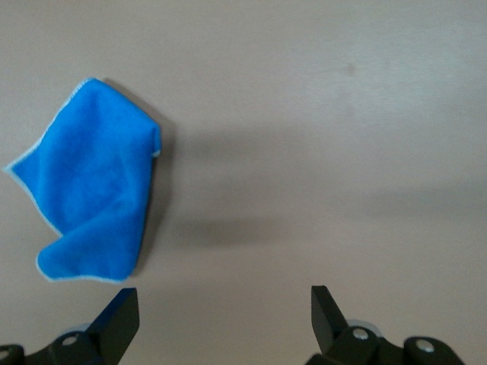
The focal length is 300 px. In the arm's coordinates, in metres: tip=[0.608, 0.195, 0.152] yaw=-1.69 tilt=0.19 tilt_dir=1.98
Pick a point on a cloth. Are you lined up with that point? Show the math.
Cloth: pixel (95, 191)
Where the gripper would land: (258, 207)
Error right in the picture ~ -0.189 m
Error up in the picture ~ 0.015 m
Picture right, in the arm's axes = (cos(yaw), sin(yaw)) = (cos(-1.69), sin(-1.69)) = (-0.119, -0.993)
Picture up, in the arm's axes = (-sin(yaw), cos(yaw)) = (0.993, -0.119)
Move = error right * picture right + error up * picture up = -0.189 * (-0.119, -0.993) + 0.015 * (0.993, -0.119) = (0.037, 0.186) m
Target = tip + move = (0.608, 0.195) + (0.037, 0.186) = (0.645, 0.381) m
Distance to move = sqrt(0.037**2 + 0.186**2) = 0.190 m
Lined up (within 0.02 m)? 0.190 >= 0.02, so no
